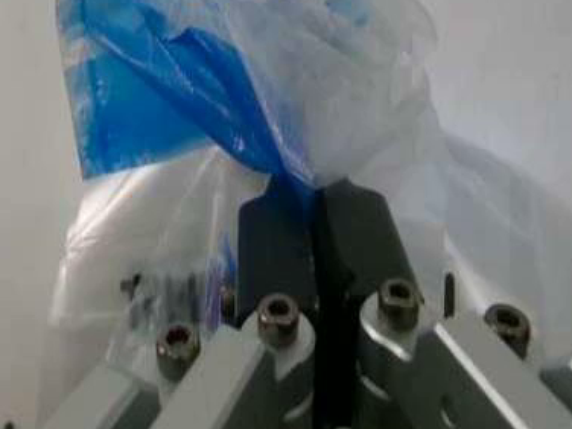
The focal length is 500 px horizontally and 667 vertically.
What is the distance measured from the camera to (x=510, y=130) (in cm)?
31.7

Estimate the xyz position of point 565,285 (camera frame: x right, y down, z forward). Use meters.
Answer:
(0.168, 0.032, 0.312)

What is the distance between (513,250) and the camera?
1.041ft

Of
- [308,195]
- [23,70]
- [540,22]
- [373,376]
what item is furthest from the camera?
[23,70]

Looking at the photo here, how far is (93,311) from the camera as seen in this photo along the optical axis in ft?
1.050

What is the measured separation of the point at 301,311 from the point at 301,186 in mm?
34

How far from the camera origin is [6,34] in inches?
18.95

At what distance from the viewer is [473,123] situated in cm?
32.5

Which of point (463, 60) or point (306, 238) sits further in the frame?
point (463, 60)

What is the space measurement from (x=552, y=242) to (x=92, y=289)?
0.292m

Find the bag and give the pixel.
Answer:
(254, 98)

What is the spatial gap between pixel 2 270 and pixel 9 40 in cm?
18.1

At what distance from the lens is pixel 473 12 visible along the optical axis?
1.051 feet

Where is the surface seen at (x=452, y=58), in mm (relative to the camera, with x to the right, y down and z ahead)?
(108, -77, 327)

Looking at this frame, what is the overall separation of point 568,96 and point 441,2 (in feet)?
0.286

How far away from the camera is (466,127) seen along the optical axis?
327 millimetres

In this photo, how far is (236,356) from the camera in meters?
0.077
